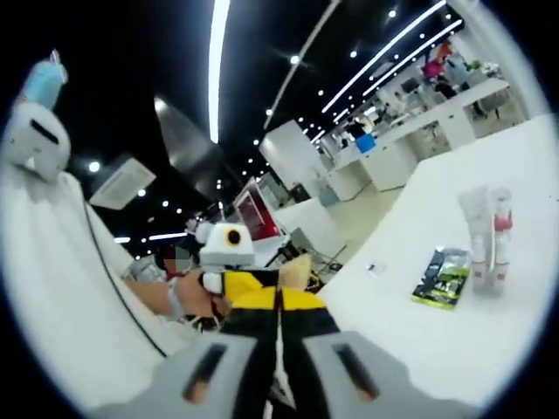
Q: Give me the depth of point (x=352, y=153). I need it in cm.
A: 300 centimeters
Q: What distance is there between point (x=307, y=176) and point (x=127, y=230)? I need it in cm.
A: 501 centimeters
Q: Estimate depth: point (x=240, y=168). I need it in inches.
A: 210 inches
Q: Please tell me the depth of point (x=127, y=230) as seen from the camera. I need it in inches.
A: 140 inches
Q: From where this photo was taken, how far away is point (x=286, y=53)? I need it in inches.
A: 86 inches
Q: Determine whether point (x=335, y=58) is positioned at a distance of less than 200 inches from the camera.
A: Yep
